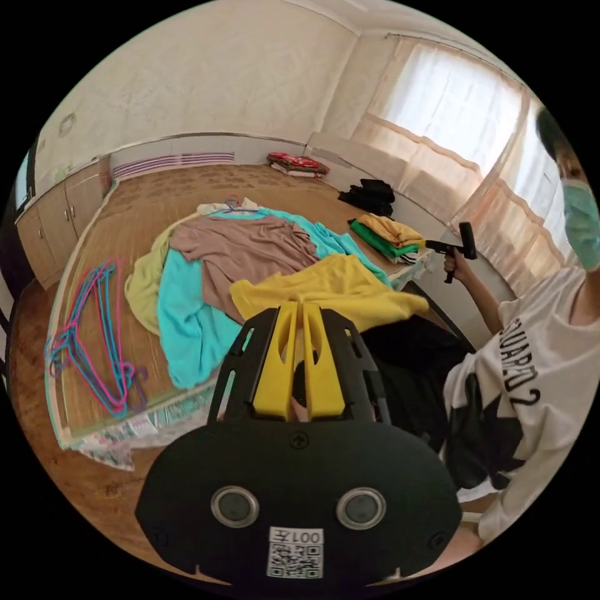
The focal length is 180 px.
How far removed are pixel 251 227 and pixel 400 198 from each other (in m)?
1.58

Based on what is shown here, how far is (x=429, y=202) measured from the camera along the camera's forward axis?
123.7 centimetres

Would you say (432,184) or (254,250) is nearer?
(254,250)

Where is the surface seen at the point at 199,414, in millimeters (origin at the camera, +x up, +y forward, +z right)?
(-231, 289, -220)

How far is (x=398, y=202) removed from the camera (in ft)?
4.72

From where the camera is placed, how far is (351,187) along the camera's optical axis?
59.21 inches

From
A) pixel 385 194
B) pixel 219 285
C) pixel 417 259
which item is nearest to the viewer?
pixel 219 285

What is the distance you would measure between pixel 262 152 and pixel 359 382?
8.135 ft

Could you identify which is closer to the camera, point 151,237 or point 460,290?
point 151,237

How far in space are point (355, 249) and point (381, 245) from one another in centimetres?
24.4

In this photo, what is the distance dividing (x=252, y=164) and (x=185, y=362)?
7.555 feet

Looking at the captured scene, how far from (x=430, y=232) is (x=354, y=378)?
6.177ft

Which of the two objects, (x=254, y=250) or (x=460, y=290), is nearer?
(x=254, y=250)

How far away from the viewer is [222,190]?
961 millimetres

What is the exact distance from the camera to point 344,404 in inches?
2.46

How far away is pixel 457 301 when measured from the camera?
1579mm

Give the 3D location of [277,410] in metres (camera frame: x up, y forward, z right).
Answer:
(-0.041, 0.060, -0.010)

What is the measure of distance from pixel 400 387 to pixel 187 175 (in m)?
1.91

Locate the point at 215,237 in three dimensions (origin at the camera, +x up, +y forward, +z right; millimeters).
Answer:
(224, 522, -296)

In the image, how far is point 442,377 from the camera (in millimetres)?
327

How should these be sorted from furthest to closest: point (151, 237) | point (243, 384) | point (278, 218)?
point (278, 218)
point (151, 237)
point (243, 384)

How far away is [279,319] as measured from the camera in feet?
0.34

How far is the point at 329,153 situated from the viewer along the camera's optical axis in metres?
1.71
